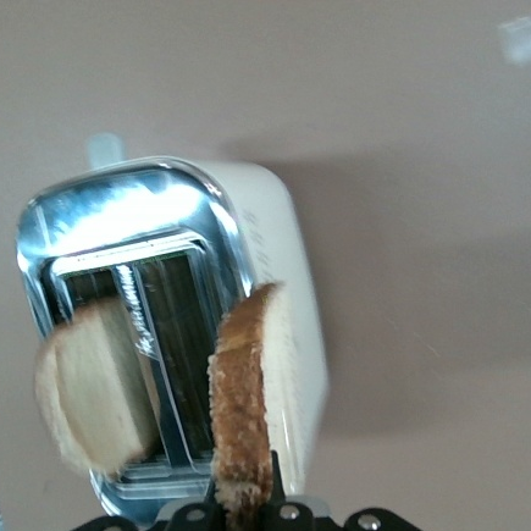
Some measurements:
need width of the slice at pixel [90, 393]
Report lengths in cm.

6.6 centimeters

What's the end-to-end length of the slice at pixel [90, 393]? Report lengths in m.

0.099 meters

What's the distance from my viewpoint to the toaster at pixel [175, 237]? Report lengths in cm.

26.7 centimeters

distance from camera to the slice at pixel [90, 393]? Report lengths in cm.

27.7 centimeters

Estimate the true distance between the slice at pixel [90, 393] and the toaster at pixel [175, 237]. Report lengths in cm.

10.5 centimeters

